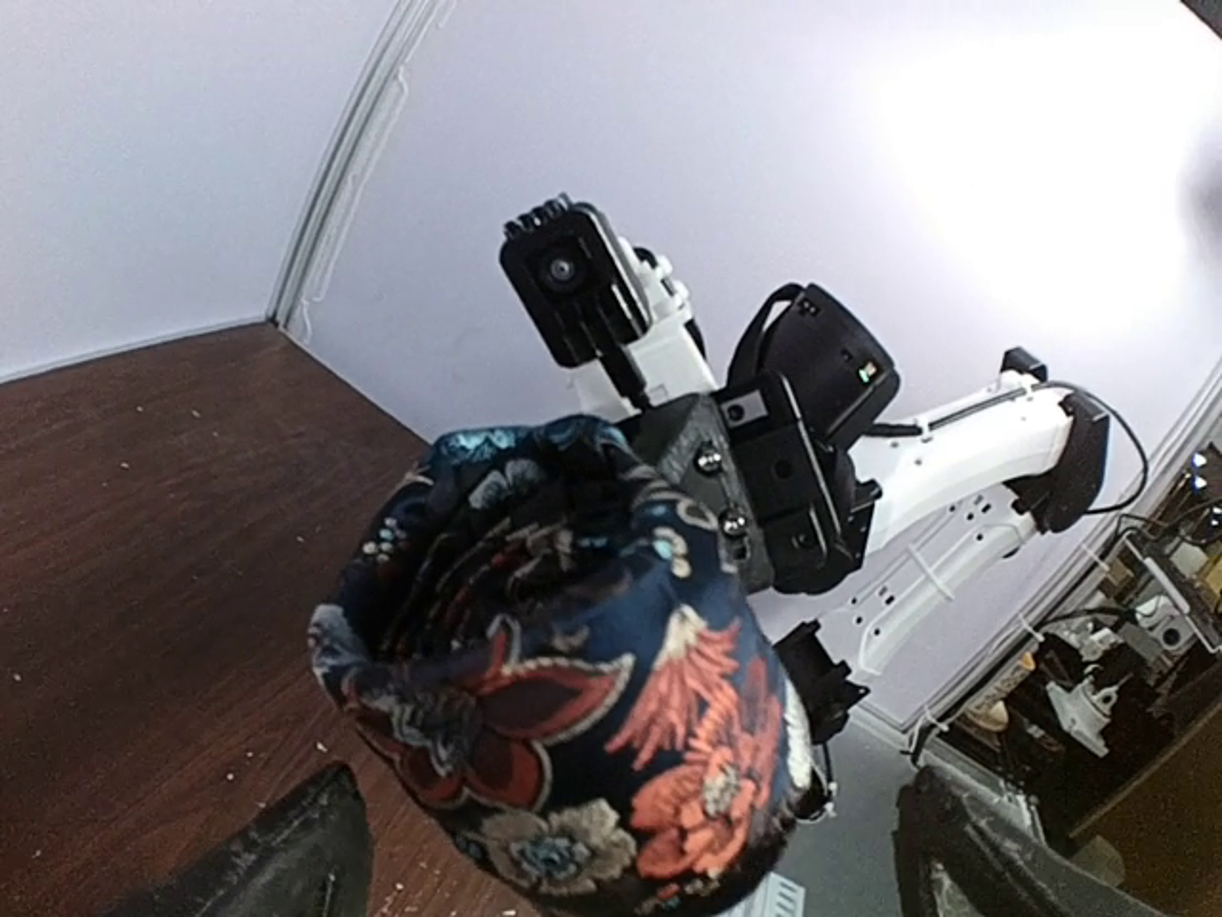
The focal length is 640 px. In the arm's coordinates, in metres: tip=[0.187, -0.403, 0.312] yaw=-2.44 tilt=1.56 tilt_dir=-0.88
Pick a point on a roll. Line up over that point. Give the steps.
Roll: pixel (573, 669)
Where the gripper would land: (634, 811)
Gap right in the picture ≈ -0.025 m
Gap up in the picture ≈ -0.008 m, ignoring height (the point only appears above the landing spot because of the viewpoint)
Picture right, in the arm's axes = (cos(yaw), sin(yaw)) = (cos(-2.44), sin(-2.44)) = (-0.764, -0.645)
Picture up, in the arm's axes = (-sin(yaw), cos(yaw)) = (0.645, -0.764)
Move = gap right × picture right + gap up × picture up = -0.025 × (-0.764, -0.645) + (-0.008) × (0.645, -0.764) = (0.014, 0.022) m
New position = tip + move = (0.187, -0.403) + (0.014, 0.022) = (0.201, -0.381) m
Distance to move = √(0.014² + 0.022²) = 0.026 m
Lined up to begin with (within 0.02 m)? 0.026 ≥ 0.02, so no
